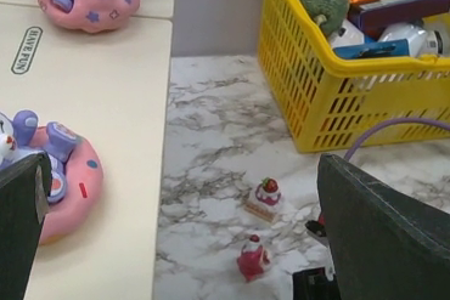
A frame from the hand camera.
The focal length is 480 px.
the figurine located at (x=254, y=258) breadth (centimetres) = 4.6
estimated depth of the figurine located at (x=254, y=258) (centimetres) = 62.7
